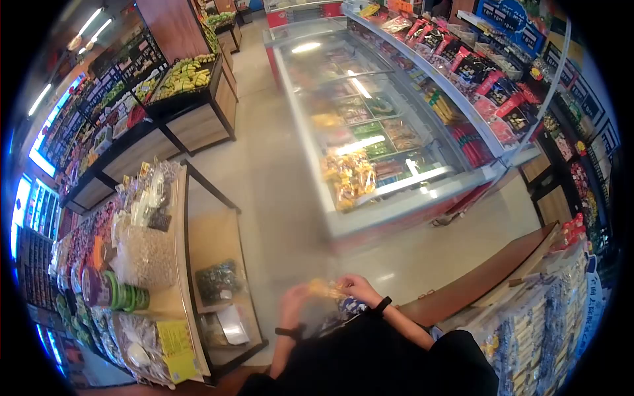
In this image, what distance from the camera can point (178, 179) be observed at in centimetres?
92.4

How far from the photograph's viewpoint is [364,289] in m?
0.513

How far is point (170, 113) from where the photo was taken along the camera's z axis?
4.662 ft

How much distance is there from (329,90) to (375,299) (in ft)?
4.466

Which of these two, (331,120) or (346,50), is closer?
(331,120)

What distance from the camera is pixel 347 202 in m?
0.816

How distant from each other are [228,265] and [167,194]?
733 mm

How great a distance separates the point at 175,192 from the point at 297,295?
83.5cm

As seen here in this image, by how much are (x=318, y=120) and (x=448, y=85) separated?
0.797 m

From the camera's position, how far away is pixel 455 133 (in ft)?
2.666

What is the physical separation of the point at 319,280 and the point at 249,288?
0.946m

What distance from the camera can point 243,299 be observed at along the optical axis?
1.255m

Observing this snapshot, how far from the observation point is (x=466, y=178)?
0.812m

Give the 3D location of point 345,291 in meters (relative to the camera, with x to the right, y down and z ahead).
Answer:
(0.084, 0.275, 0.554)

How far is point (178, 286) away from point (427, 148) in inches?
58.28

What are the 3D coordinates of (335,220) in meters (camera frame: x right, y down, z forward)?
(0.073, 0.089, 0.808)

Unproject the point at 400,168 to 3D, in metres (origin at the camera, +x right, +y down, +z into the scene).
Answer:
(0.446, -0.157, 1.010)

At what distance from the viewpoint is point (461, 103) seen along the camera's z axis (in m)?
0.667

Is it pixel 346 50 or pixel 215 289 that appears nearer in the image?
pixel 215 289

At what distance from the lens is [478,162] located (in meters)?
0.768
